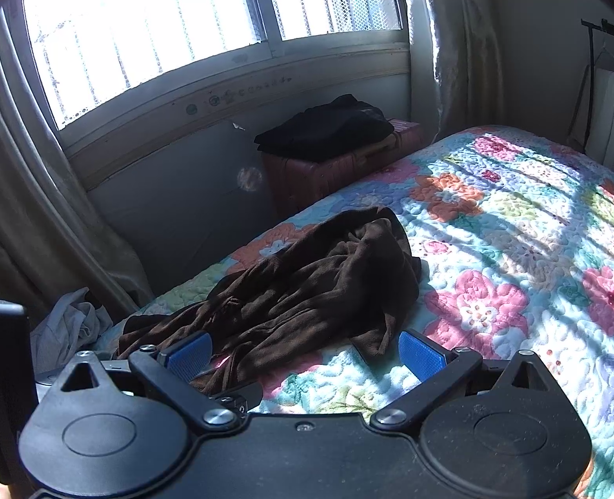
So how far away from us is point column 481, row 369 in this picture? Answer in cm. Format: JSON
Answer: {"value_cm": 7.7}
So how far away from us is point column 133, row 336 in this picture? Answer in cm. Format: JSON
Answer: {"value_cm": 38.3}
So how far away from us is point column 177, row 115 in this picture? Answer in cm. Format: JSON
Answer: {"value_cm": 67.8}
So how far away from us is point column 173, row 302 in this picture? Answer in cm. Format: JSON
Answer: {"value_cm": 47.9}
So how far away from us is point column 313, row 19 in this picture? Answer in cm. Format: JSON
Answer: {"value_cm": 85.0}
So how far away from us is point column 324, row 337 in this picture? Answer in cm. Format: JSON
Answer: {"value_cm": 36.8}
